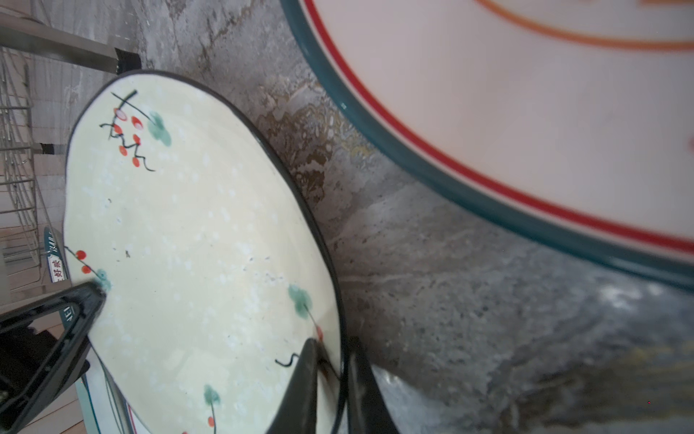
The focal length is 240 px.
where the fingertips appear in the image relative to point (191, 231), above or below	below
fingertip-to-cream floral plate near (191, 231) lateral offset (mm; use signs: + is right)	-75
